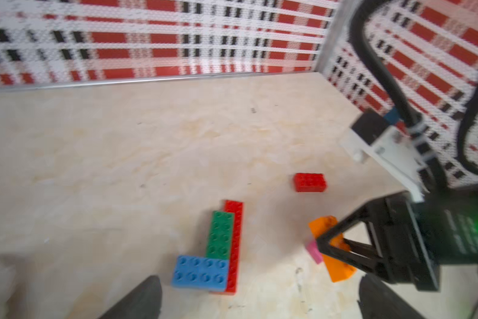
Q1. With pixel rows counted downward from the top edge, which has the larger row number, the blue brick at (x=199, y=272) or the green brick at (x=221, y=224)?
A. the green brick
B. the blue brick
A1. B. the blue brick

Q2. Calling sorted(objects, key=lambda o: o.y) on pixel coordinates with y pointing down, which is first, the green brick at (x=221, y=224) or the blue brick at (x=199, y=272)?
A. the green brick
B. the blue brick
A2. A. the green brick

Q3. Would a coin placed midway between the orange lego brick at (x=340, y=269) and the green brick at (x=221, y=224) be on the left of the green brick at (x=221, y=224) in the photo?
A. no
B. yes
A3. A. no

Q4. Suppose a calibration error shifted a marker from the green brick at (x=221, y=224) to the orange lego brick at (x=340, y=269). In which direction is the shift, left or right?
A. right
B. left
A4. A. right

